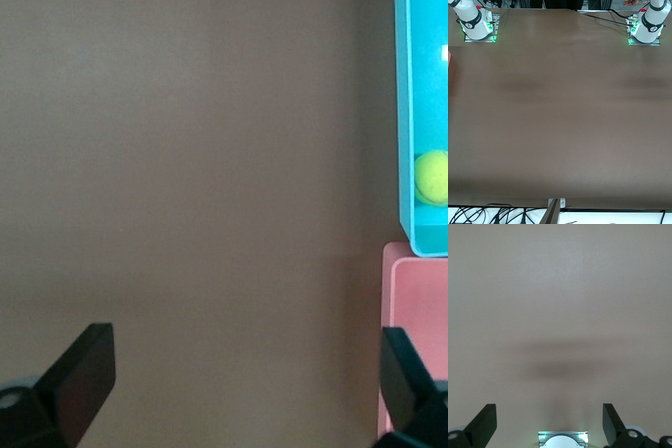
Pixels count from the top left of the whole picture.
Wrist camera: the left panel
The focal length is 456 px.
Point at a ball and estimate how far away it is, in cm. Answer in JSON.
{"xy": [442, 177], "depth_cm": 52.1}
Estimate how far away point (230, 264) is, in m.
0.592
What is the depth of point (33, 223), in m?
0.599
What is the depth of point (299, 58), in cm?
56.2
